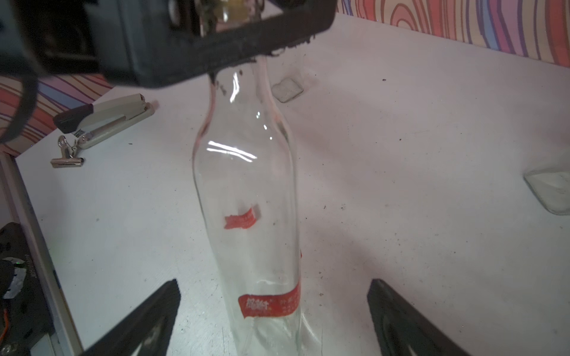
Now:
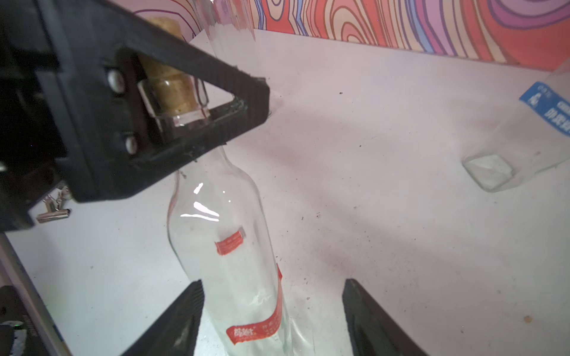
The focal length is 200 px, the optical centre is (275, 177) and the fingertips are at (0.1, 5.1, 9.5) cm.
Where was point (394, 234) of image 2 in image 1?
[430, 242]
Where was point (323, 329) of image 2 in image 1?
[334, 331]
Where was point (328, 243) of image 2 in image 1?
[351, 239]
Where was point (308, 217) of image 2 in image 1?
[332, 207]
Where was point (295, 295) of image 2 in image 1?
[306, 288]
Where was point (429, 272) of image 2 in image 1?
[468, 292]
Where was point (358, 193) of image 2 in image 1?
[392, 190]
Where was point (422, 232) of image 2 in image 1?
[465, 245]
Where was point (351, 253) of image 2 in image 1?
[376, 254]
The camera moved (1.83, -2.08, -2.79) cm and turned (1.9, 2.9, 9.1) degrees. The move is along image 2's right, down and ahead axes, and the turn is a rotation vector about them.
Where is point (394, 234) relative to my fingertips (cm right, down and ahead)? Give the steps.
In image 1: (430, 242)
Lens distortion: small
With the camera's turn undone = (430, 242) rotated by (-1.9, -2.9, -9.1) degrees = (424, 223)
Shift in x = 424 - 394 = 30 px
Pixels from centre = 424 - 275 = 149 px
Depth = (focal length * move right - pixels from centre * move ahead) / shift = (200 * 1.83 - 149 * (-2.79)) / 30 = (366 - (-415.71)) / 30 = 781.71 / 30 = 26.1 cm
Right of the camera: about 15.7 cm
Down from the camera: about 6.9 cm
From the fingertips = (right, down, depth) - fingertips = (15.7, 6.9, 26.1) - (0.1, 5.1, 9.5) = (15.6, 1.8, 16.6) cm
Would closing now pinch that exact spot? no
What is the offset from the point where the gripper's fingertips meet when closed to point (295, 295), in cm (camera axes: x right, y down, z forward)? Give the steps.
In image 1: (306, 288)
Lens distortion: small
With the camera's turn undone = (306, 288) rotated by (-1.9, -2.9, -9.1) degrees = (314, 290)
Shift in x = 314 - 295 = 19 px
Pixels from centre = 314 - 275 = 39 px
Depth = (focal length * move right - pixels from centre * move ahead) / shift = (200 * 1.83 - 39 * (-2.79)) / 19 = (366 - (-108.81)) / 19 = 474.81 / 19 = 25.0 cm
Right of the camera: about 2.6 cm
Down from the camera: about 13.7 cm
From the fingertips = (right, down, depth) - fingertips = (2.6, 13.7, 25.0) - (0.1, 5.1, 9.5) = (2.5, 8.6, 15.5) cm
Would closing now pinch that exact spot? no
